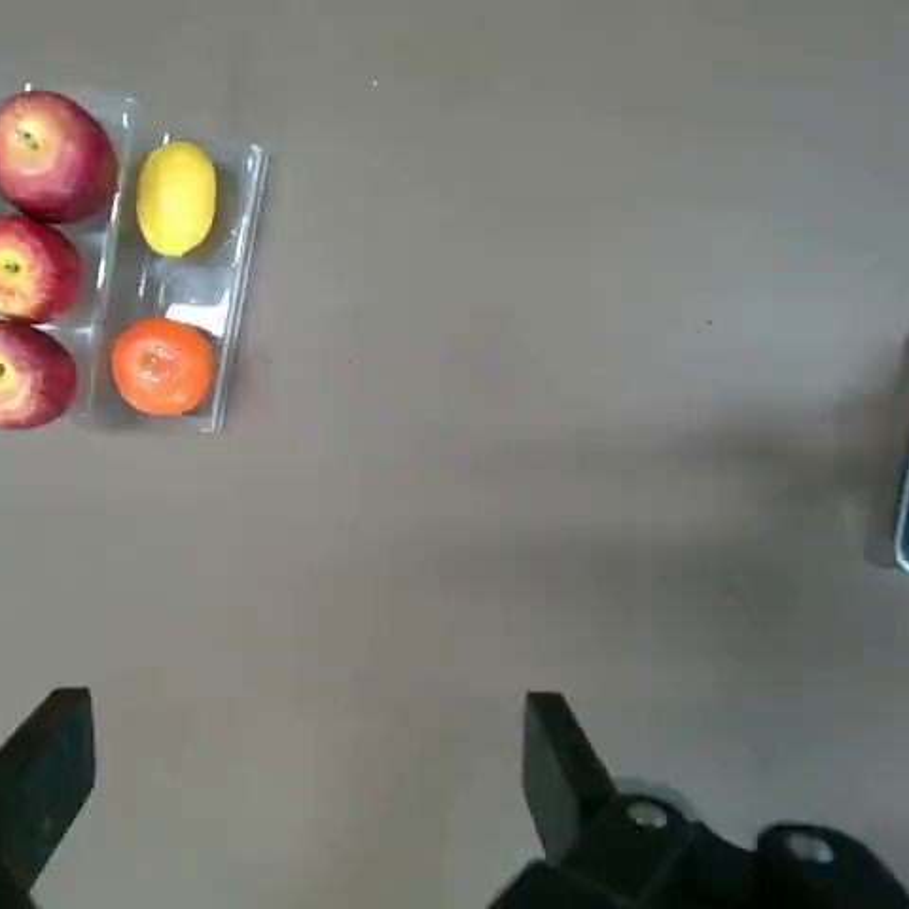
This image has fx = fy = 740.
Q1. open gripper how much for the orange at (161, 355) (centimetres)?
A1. Around 7 cm, I'd say.

